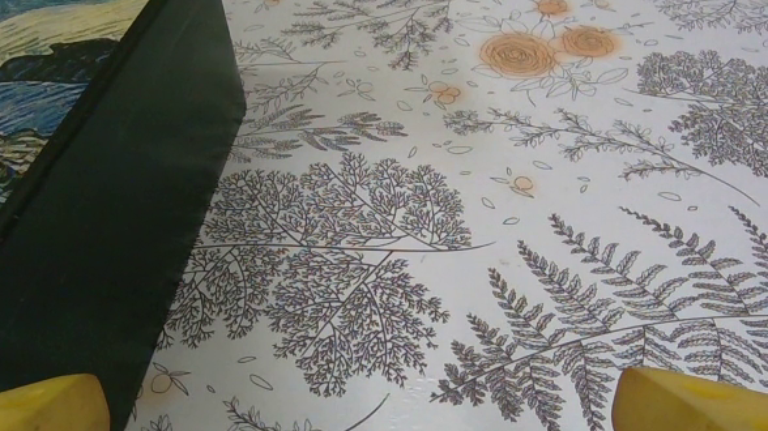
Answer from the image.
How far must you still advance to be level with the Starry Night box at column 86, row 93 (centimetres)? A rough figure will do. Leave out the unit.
6

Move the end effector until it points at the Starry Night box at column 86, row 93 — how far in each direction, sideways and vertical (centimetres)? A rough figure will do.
7 left; 4 up

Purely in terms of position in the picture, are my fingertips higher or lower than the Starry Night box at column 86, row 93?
lower

